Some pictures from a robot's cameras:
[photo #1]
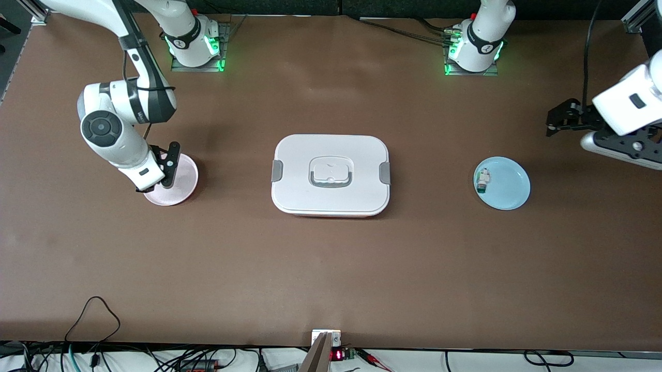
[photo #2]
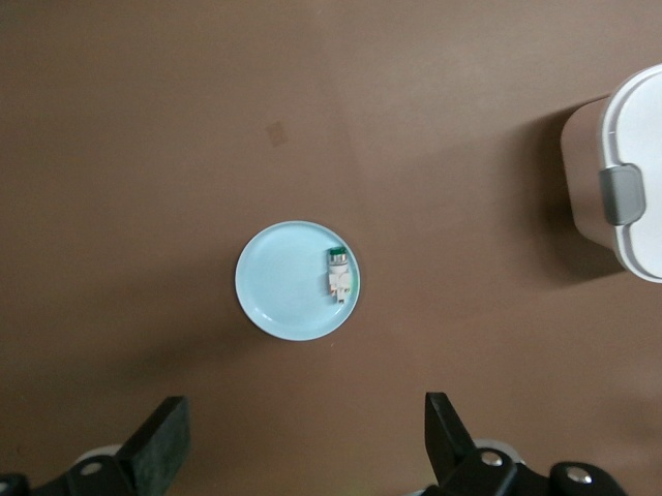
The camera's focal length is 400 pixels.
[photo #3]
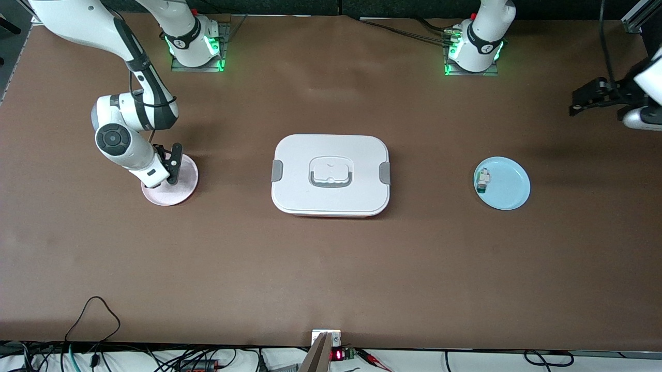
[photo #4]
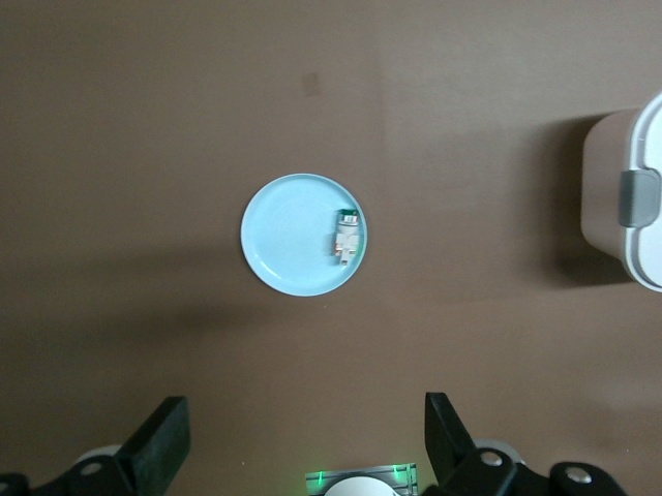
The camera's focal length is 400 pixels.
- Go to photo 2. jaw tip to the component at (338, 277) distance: 41.2 centimetres
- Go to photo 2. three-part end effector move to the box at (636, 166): 33.2 centimetres right, 13.0 centimetres up, 27.2 centimetres forward
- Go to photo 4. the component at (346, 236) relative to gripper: 2.8 centimetres right, 4.9 centimetres up, 41.9 centimetres forward
